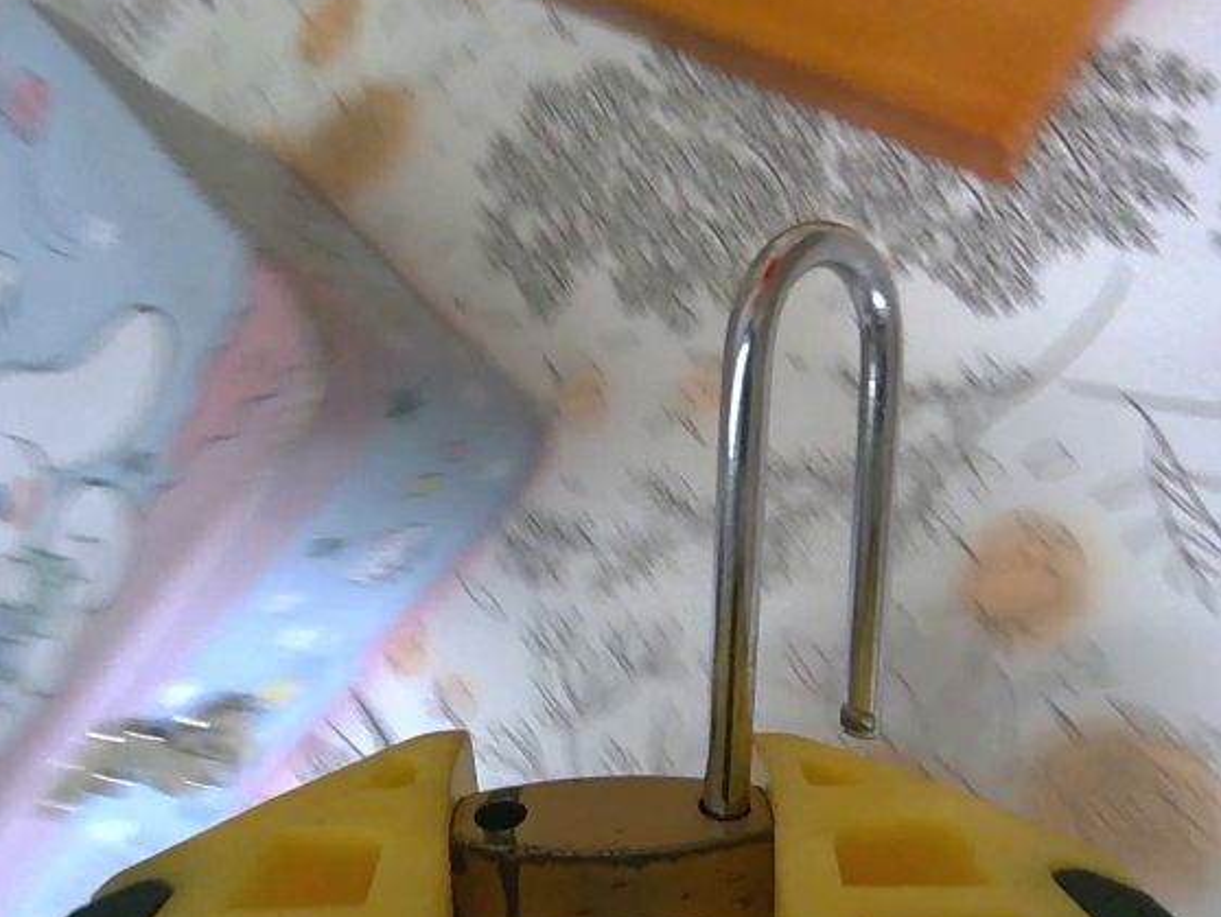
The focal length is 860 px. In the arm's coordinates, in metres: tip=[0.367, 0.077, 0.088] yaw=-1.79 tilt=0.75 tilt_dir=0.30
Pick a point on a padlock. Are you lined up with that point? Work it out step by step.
Padlock: at (613, 883)
Where the gripper would land if it went straight down: (610, 780)
Gap right in the picture ≈ 0.009 m
Gap up in the picture ≈ -0.004 m
Picture right, in the arm's axes = (cos(yaw), sin(yaw)) = (cos(-1.79), sin(-1.79)) = (-0.217, -0.976)
Picture up, in the arm's axes = (-sin(yaw), cos(yaw)) = (0.976, -0.217)
Move = gap right * picture right + gap up * picture up = 0.009 * (-0.217, -0.976) + (-0.004) * (0.976, -0.217) = (-0.006, -0.008) m
New position = tip + move = (0.367, 0.077) + (-0.006, -0.008) = (0.361, 0.069) m
Distance to move = sqrt((-0.006)^2 + (-0.008)^2) = 0.010 m
Lined up (within 0.02 m)? 0.010 < 0.02, so yes
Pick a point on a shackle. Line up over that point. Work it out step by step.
Shackle: at (740, 524)
Where the gripper would land if it went straight down: (610, 780)
Gap right in the picture ≈ 0.020 m
Gap up in the picture ≈ 0.025 m
Picture right, in the arm's axes = (cos(yaw), sin(yaw)) = (cos(-1.79), sin(-1.79)) = (-0.217, -0.976)
Picture up, in the arm's axes = (-sin(yaw), cos(yaw)) = (0.976, -0.217)
Move = gap right * picture right + gap up * picture up = 0.020 * (-0.217, -0.976) + 0.025 * (0.976, -0.217) = (0.020, -0.025) m
New position = tip + move = (0.367, 0.077) + (0.020, -0.025) = (0.387, 0.052) m
Distance to move = sqrt(0.020^2 + (-0.025)^2) = 0.032 m
Lined up before the move (within 0.02 m)? 0.032 >= 0.02, so no
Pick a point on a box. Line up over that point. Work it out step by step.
Box: at (158, 480)
Where the gripper would land if it went straight down: (610, 780)
Gap right in the picture ≈ -0.075 m
Gap up in the picture ≈ 0.040 m
Picture right, in the arm's axes = (cos(yaw), sin(yaw)) = (cos(-1.79), sin(-1.79)) = (-0.217, -0.976)
Picture up, in the arm's axes = (-sin(yaw), cos(yaw)) = (0.976, -0.217)
Move = gap right * picture right + gap up * picture up = -0.075 * (-0.217, -0.976) + 0.040 * (0.976, -0.217) = (0.055, 0.065) m
New position = tip + move = (0.367, 0.077) + (0.055, 0.065) = (0.422, 0.142) m
Distance to move = sqrt(0.055^2 + 0.065^2) = 0.085 m
Lined up before the move (within 0.02 m)? 0.085 >= 0.02, so no
